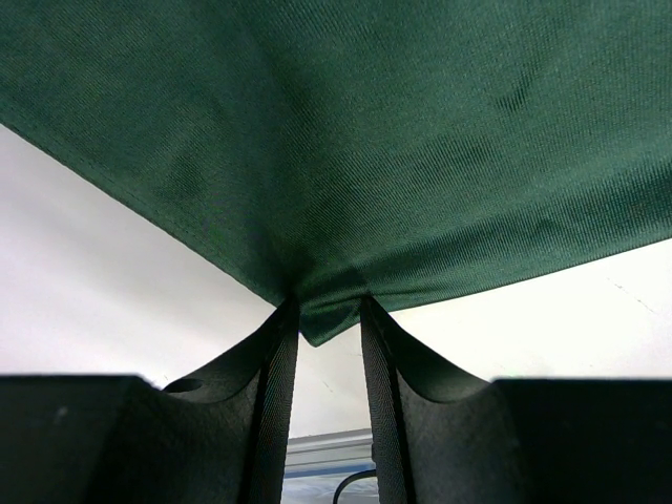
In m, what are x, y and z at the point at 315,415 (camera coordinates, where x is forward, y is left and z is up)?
(0.245, 0.013, -0.096)

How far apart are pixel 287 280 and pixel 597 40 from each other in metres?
0.11

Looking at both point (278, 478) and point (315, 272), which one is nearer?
point (278, 478)

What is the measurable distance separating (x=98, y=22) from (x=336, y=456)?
301mm

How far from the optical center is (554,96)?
90 millimetres

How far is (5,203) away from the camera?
0.12 meters

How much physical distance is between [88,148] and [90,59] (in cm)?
2.4

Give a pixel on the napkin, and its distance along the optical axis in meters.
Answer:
[347,158], 0.106 meters

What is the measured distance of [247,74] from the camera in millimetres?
92

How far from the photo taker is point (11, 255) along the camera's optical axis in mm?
140

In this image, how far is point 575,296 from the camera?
143 mm

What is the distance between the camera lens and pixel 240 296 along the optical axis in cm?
15.2

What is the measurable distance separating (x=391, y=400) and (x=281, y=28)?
7.5 cm

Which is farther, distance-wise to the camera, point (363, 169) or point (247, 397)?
point (363, 169)

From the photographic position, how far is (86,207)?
0.12m

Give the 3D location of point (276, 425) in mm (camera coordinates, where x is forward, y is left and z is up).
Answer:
(88, 13, -37)

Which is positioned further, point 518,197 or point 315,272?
point 315,272

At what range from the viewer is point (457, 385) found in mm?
72
